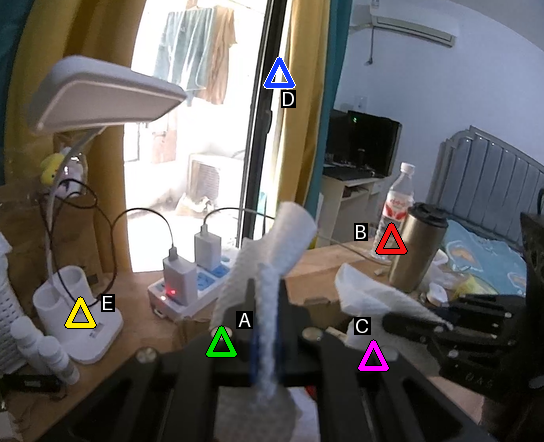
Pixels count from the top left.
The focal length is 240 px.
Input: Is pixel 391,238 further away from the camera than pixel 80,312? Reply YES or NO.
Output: YES
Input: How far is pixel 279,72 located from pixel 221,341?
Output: 122.8 centimetres
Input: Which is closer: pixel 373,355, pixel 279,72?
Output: Pixel 373,355
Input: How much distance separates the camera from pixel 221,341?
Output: 7.4 centimetres
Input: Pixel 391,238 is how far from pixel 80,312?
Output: 57.4 centimetres
